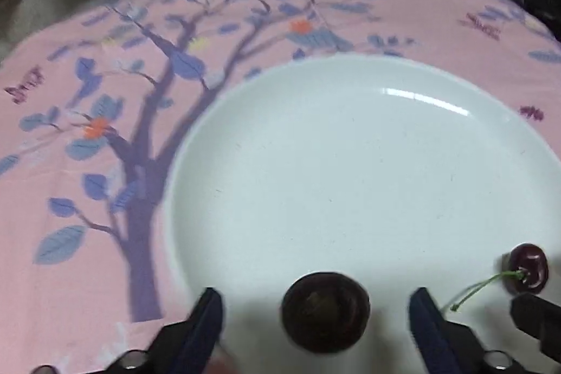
- Rotate the picture so its right edge becomes the top. Is the cherry at pixel (529, 269) now above or below the dark mangosteen?
[1] above
[2] below
- [1]
- In a mirrored, selfie-style preview of this shot, which way from the cherry at pixel (529, 269) is the dark mangosteen: right or left?
[1] right
[2] left
- [1]
